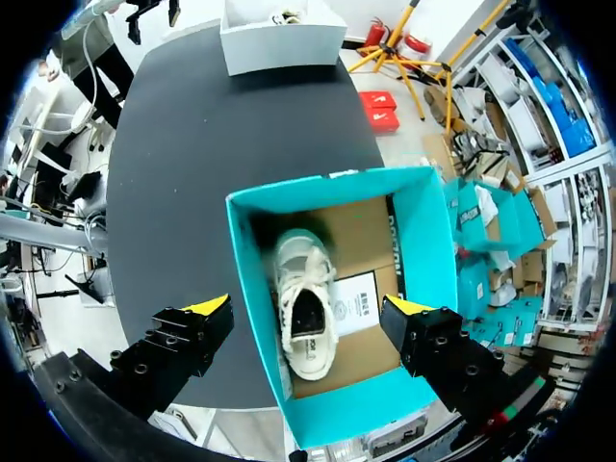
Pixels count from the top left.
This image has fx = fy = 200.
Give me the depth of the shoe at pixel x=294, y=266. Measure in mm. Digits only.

304

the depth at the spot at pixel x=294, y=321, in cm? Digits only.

27

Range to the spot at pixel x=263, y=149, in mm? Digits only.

377

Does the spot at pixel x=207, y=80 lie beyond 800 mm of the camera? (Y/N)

N

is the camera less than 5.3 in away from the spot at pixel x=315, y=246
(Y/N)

N

